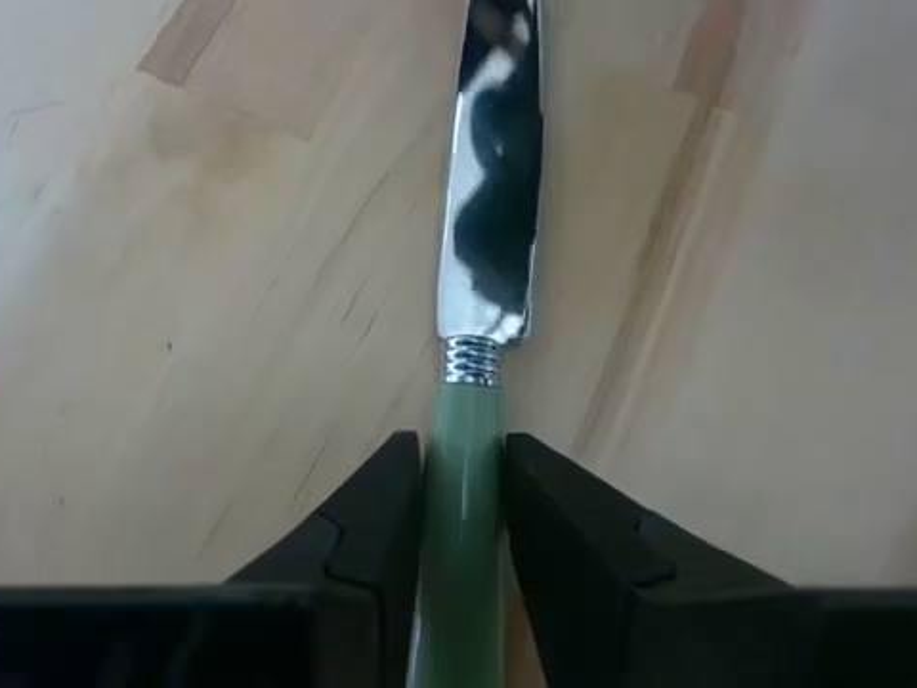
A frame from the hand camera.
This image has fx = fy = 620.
Operator: Give the straight-line distance between the green-handled knife near x=463, y=536 and the tool tip. I need it in centimetres. Answer in JSON.
Robot: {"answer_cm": 1.6}
